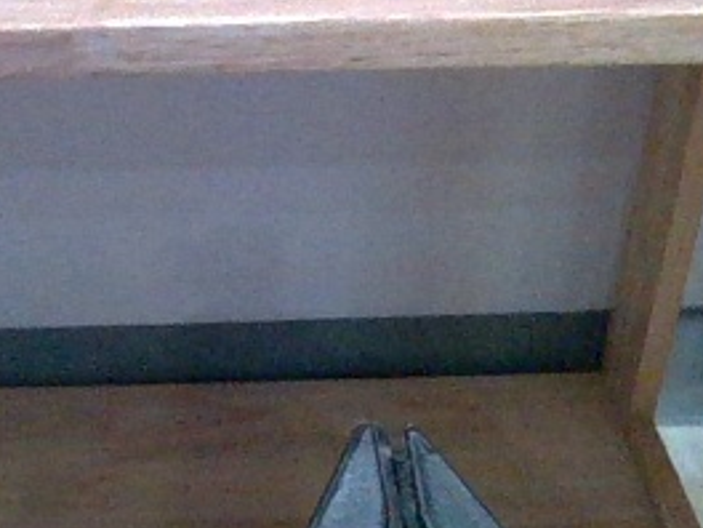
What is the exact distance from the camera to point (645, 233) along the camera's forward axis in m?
0.74

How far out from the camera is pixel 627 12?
32.7cm

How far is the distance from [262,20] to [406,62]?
0.153ft

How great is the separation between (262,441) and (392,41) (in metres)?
0.49

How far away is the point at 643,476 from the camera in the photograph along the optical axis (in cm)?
74.6

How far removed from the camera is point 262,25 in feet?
1.04

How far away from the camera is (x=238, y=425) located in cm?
77.8

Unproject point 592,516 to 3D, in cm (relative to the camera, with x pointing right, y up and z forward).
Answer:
(15.8, -16.5, 71.7)

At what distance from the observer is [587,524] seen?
2.333ft

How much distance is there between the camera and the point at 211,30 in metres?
0.32

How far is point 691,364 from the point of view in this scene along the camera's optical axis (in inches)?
33.19

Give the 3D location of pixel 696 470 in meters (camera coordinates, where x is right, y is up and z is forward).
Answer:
(0.264, -0.158, 0.842)

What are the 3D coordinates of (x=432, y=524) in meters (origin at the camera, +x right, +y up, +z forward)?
(0.006, -0.020, 0.083)

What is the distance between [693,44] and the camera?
334mm
